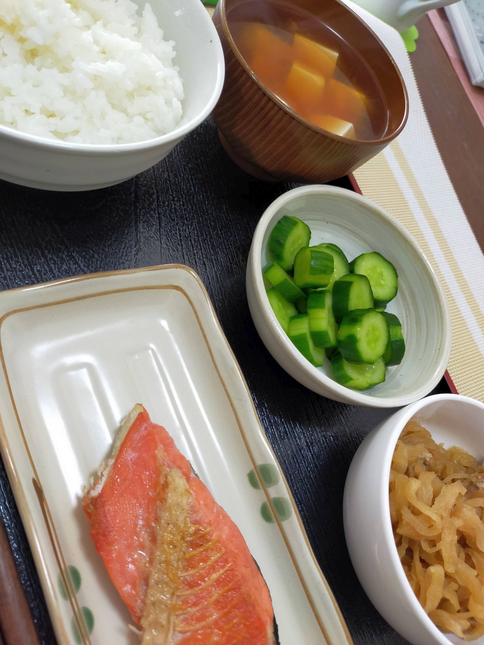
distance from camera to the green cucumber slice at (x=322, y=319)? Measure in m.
About 0.326 m
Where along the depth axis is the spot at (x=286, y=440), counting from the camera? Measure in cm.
About 32.6 cm
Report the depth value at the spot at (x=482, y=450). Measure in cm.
About 34.8 cm
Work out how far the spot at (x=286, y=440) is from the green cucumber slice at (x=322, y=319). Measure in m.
About 0.058 m
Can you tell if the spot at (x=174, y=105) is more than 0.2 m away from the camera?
Yes
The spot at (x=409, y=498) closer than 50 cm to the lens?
Yes
